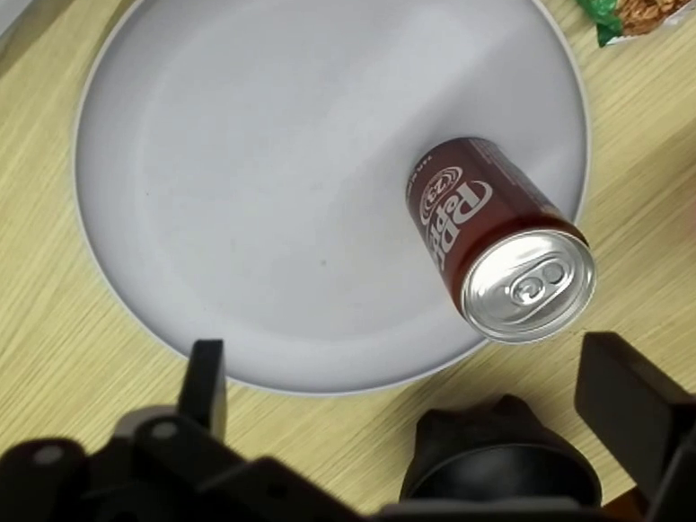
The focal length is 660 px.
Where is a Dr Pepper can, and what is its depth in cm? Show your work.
Pixel: (510, 253)
Opposite edges: (448, 287), (543, 195)
Apparent size = sqrt((543 - 448)**2 + (287 - 195)**2) = 132 px
Physical size ~ 5.3 cm
Depth = focal length * physical size / apparent size = 660 * 5.3 / 132 = 26.5 cm
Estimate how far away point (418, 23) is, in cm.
30.8
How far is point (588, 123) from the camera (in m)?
0.319
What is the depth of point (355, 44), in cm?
31.3
